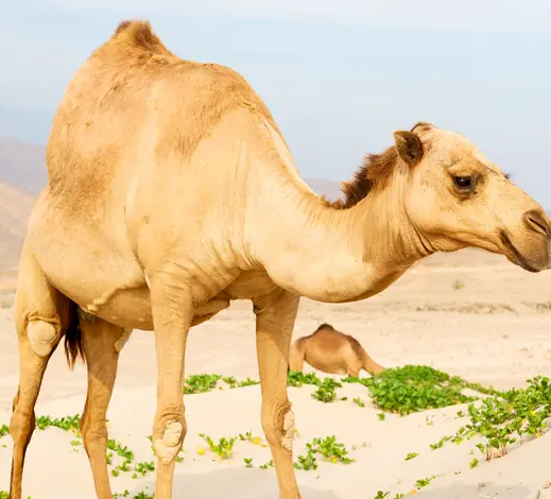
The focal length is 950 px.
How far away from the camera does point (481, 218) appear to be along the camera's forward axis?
14.2 ft

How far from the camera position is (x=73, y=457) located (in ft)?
28.3

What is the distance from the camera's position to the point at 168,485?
5.36 m

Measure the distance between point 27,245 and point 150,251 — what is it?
187 cm

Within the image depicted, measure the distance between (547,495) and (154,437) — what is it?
215 cm

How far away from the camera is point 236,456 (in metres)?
8.75

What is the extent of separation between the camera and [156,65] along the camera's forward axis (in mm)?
6117

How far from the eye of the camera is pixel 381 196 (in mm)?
4735

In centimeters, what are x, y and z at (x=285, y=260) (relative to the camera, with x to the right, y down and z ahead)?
(5, 6, 497)

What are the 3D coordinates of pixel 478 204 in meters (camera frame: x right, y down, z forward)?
(0.93, -0.21, 4.33)

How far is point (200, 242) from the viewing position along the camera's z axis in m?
5.19

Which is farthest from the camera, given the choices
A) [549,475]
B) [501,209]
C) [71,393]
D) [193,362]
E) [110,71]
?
[193,362]

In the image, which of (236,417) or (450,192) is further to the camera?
(236,417)

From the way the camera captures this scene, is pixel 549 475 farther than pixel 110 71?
No

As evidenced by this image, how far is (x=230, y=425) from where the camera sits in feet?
30.7

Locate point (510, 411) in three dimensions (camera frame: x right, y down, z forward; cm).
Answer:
(169, 117, 684)

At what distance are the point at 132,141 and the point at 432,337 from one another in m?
13.8

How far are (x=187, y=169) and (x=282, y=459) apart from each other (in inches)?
73.6

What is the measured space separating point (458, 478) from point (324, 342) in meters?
7.65

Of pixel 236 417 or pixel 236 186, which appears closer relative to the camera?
pixel 236 186

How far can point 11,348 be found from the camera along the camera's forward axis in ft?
55.5

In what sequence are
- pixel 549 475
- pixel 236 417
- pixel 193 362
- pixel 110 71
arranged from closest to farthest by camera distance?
1. pixel 549 475
2. pixel 110 71
3. pixel 236 417
4. pixel 193 362

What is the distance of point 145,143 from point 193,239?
0.70 m
